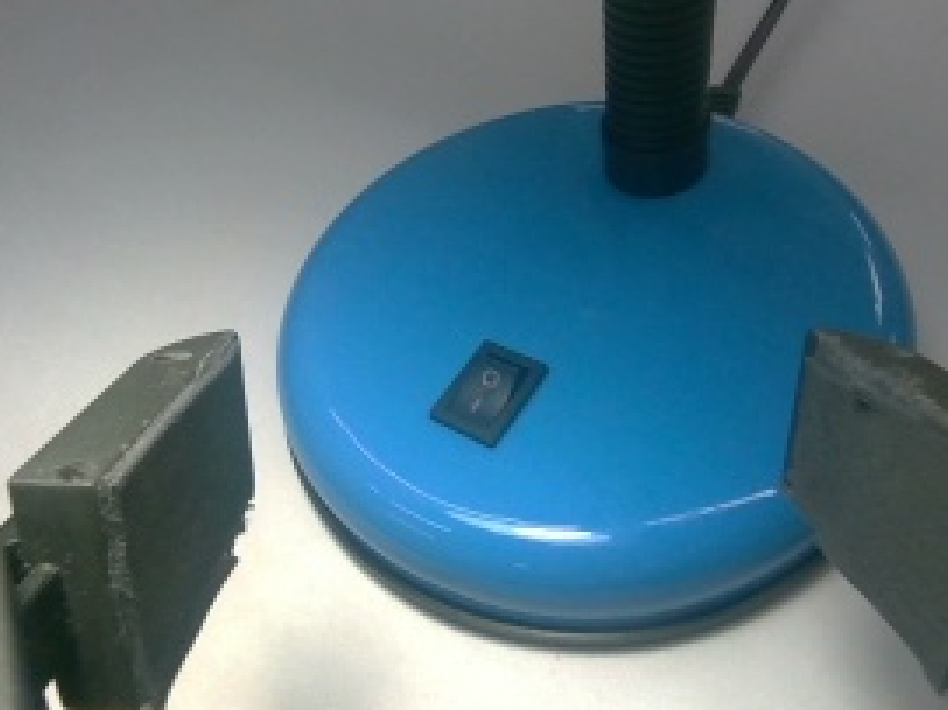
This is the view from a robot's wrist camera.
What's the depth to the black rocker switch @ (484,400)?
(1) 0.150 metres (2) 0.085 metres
1
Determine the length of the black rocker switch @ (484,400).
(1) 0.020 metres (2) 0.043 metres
1
